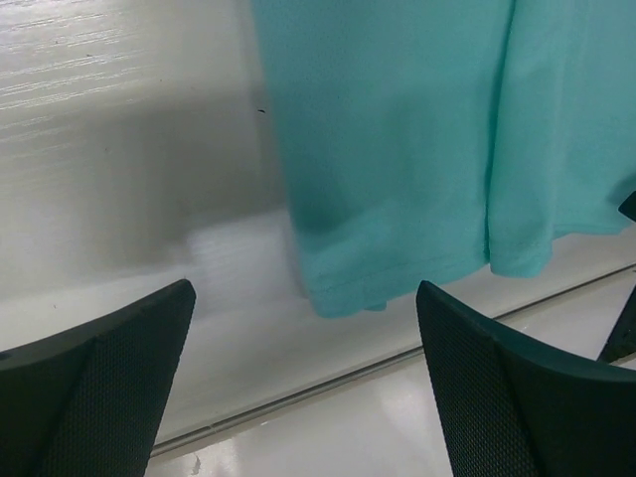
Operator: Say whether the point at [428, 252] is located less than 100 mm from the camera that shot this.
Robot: no
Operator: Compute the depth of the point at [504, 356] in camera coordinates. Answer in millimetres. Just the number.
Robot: 78
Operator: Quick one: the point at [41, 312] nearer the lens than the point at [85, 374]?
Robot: no
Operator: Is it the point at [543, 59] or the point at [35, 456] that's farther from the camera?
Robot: point at [543, 59]
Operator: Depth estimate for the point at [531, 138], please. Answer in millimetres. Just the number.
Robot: 150
